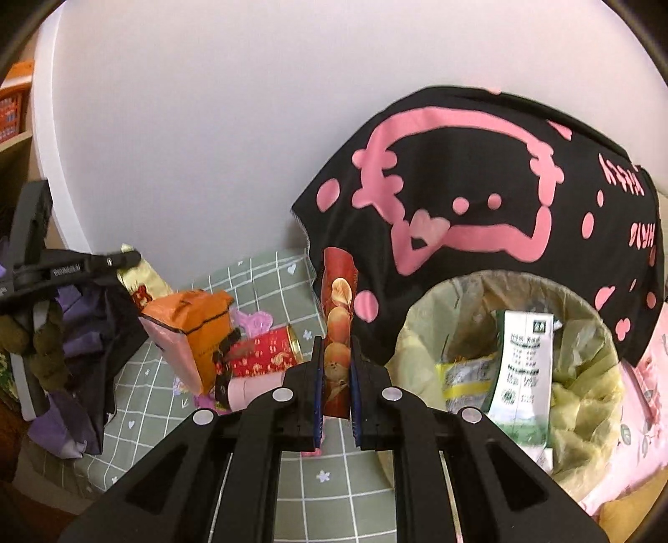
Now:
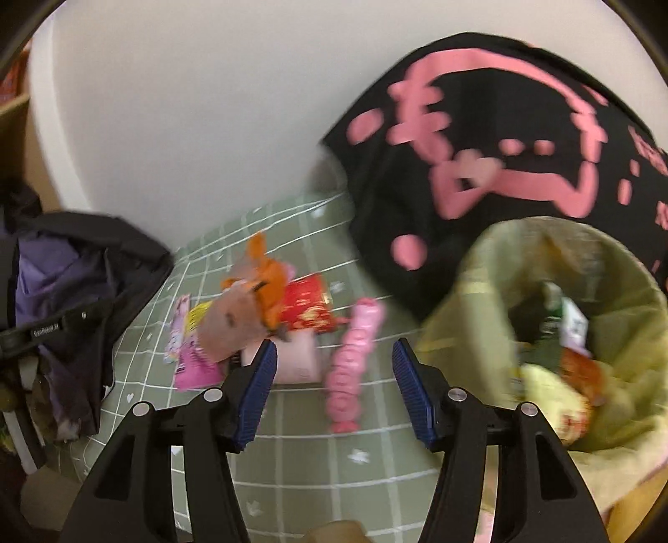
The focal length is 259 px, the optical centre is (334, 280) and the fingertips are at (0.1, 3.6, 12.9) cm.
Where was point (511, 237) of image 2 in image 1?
[452, 294]
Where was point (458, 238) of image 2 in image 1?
[413, 289]
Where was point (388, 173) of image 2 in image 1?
[346, 238]
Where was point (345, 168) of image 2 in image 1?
[309, 236]
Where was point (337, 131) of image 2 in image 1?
[304, 200]
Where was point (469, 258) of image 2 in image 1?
[409, 316]
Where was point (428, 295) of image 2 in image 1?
[385, 342]
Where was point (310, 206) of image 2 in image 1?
[287, 261]
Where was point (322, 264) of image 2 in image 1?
[294, 315]
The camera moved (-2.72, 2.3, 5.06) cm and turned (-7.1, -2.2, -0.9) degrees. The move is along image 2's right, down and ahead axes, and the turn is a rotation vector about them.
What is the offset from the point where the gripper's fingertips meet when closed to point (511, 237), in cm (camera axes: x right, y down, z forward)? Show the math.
In image 1: (452, 294)
Lens distortion: too large to triangulate
Depth by eye: about 17.5 cm
Right of the camera: about 14.6 cm
Down from the camera: about -3.6 cm
From the fingertips = (right, down, depth) - fingertips = (14.6, -3.6, 17.5) - (0.1, 3.6, 12.9) = (14.5, -7.2, 4.6) cm
Between the fingers? no
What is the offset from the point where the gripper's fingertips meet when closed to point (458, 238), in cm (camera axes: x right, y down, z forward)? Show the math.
In image 1: (413, 289)
Lens distortion: too large to triangulate
Depth by eye: about 27.6 cm
Right of the camera: about 14.6 cm
Down from the camera: about -5.0 cm
From the fingertips = (right, down, depth) - fingertips = (14.6, -5.0, 27.6) - (0.1, 3.6, 12.9) = (14.5, -8.6, 14.7) cm
Between the fingers? no
